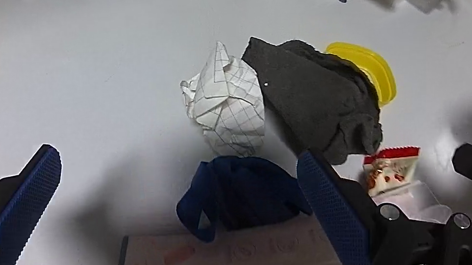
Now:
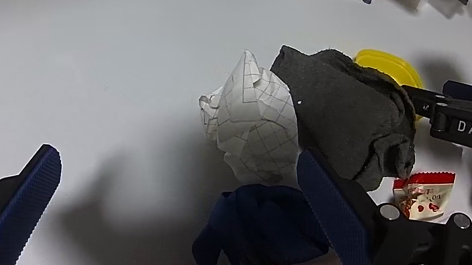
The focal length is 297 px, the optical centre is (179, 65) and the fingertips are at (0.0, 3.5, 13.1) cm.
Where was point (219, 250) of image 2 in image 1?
[200, 211]
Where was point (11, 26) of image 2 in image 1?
[14, 31]
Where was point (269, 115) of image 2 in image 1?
[238, 93]
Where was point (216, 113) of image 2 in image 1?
[195, 95]
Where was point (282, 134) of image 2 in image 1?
[251, 110]
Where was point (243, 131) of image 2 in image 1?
[215, 106]
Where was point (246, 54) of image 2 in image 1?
[218, 44]
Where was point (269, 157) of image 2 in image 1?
[240, 130]
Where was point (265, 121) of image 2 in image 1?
[235, 99]
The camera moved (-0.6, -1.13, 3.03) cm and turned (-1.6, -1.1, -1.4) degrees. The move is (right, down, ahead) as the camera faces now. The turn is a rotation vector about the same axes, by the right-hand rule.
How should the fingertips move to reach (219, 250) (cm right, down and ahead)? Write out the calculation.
In image 1: (200, 211)
Lens distortion: too large to triangulate
Estimated depth ≈ 11.4 cm
Right of the camera ≈ 1.8 cm
Down from the camera ≈ 8.4 cm
From the fingertips = (right, down, depth) - fingertips = (1.8, 8.4, 11.4) - (0.0, 3.5, 13.1) = (1.8, 4.9, -1.7) cm
Between the fingers? no
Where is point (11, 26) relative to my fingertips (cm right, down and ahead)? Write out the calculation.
In image 1: (14, 31)
Lens distortion: significant, but it mostly cancels in the depth
With the camera's turn undone = (14, 31) rotated by (1.6, 1.1, 1.4) degrees = (22, 19)
Shift in x = 22 - 11 = 11 px
Pixels from centre = 22 - 179 = -157 px
Depth = (focal length * move right - pixels from centre * move ahead) / shift = (297 * (-0.6) - (-157) * 3.03) / 11 = (-178.2 - (-475.71)) / 11 = 297.51 / 11 = 27.0 cm
Right of the camera ≈ -17.4 cm
Down from the camera ≈ -4.0 cm
From the fingertips = (right, down, depth) - fingertips = (-17.4, -4.0, 27.0) - (0.0, 3.5, 13.1) = (-17.4, -7.5, 13.9) cm
Between the fingers? no
